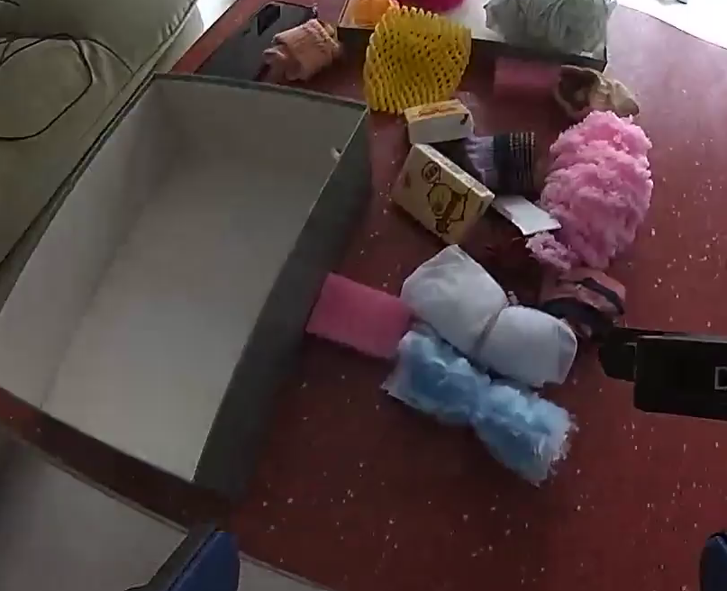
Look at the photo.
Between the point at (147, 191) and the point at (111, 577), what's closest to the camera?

the point at (147, 191)

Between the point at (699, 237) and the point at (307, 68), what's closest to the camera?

the point at (699, 237)

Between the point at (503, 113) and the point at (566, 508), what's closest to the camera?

the point at (566, 508)

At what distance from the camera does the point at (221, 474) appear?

approximately 300 mm

